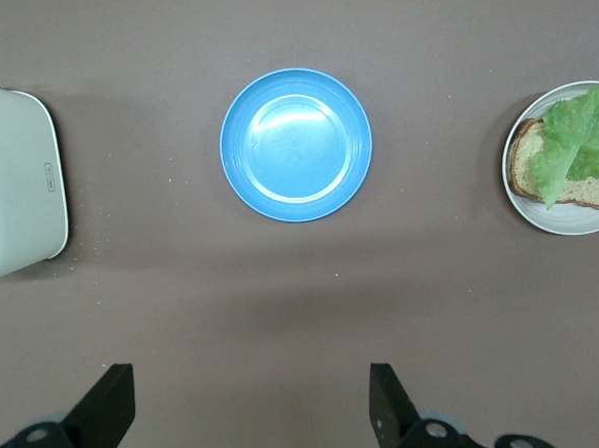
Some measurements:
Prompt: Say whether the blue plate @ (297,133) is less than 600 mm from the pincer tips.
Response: Yes

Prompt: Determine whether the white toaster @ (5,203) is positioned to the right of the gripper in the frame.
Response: No

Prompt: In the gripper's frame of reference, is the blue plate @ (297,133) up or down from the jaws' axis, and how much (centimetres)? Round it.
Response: 15 cm up

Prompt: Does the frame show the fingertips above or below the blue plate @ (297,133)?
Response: Below

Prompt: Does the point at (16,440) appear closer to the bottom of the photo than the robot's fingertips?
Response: Yes

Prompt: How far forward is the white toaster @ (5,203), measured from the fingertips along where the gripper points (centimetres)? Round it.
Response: 28 cm

